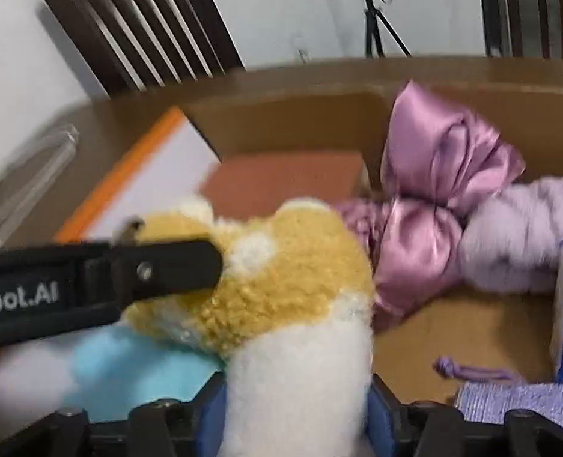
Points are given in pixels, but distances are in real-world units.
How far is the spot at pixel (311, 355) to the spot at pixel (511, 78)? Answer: 0.329 meters
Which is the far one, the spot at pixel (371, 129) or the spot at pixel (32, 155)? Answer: the spot at pixel (32, 155)
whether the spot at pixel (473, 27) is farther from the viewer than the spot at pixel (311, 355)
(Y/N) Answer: Y
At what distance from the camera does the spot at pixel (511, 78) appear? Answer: 0.332 meters
